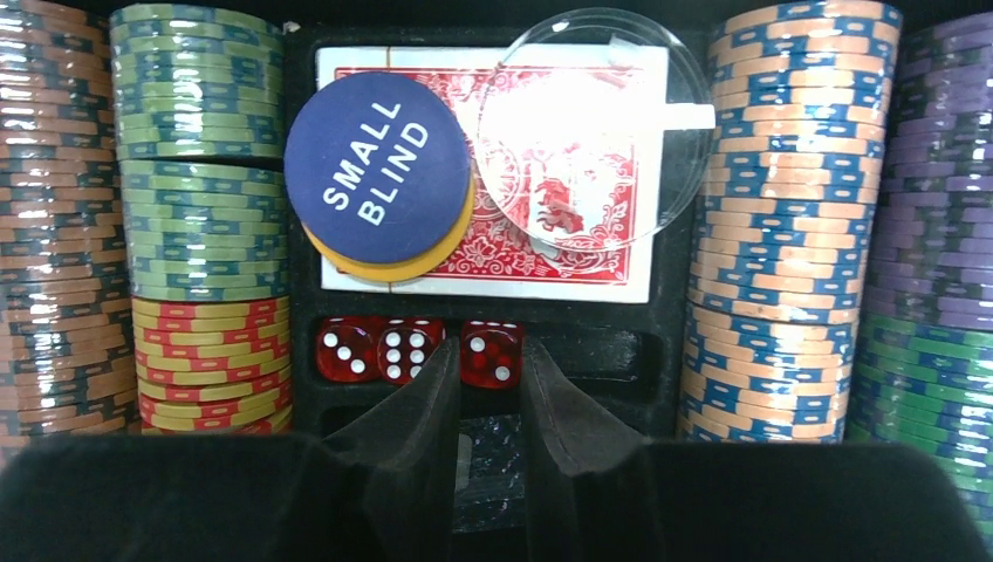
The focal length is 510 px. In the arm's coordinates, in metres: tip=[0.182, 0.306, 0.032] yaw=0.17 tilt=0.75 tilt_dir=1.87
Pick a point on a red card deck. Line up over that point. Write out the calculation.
Red card deck: at (586, 267)
Spot straight below the gripper: (490, 351)
Offset right in the picture ≈ 0.027 m
Offset up in the picture ≈ 0.026 m
Picture right, in the arm's axes = (cos(yaw), sin(yaw)) = (cos(0.17), sin(0.17)) = (0.986, 0.169)
Picture up, in the arm's axes = (-sin(yaw), cos(yaw)) = (-0.169, 0.986)
Move = offset right × picture right + offset up × picture up = 0.027 × (0.986, 0.169) + 0.026 × (-0.169, 0.986) = (0.022, 0.030) m
Goal = tip + move = (0.182, 0.306) + (0.022, 0.030) = (0.204, 0.336) m
Distance to move = √(0.022² + 0.030²) = 0.037 m
Lined up before the move (within 0.02 m)? 0.037 ≥ 0.02, so no
